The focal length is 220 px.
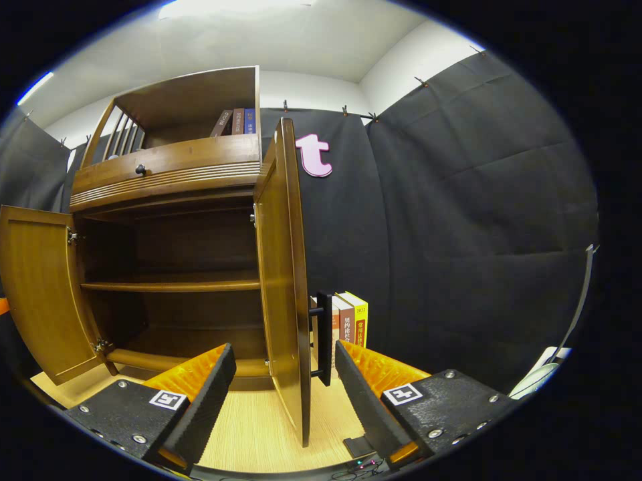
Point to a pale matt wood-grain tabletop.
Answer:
(259, 427)

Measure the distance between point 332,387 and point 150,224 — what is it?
38.33 inches

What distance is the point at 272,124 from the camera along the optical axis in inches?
41.31

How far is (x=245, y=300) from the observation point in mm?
796

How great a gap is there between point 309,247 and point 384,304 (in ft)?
1.792

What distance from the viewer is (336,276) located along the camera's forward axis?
3.507 feet

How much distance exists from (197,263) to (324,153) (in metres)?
0.924

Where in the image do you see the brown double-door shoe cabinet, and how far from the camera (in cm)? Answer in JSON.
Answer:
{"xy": [172, 267], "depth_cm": 70.7}

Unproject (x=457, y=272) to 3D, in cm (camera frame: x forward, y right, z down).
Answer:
(75.1, 58.2, 14.4)

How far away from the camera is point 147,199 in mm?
373

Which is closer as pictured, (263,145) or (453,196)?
(453,196)

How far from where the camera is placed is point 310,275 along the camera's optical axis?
1042 millimetres

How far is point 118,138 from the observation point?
18.88 inches

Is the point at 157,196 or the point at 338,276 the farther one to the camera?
the point at 338,276

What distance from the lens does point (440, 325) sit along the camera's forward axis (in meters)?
0.787

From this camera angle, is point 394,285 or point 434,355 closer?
point 434,355

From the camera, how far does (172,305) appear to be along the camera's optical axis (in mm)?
708

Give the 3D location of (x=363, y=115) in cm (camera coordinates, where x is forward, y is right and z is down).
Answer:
(125.3, 35.0, -99.8)

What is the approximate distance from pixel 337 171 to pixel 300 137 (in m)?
0.312
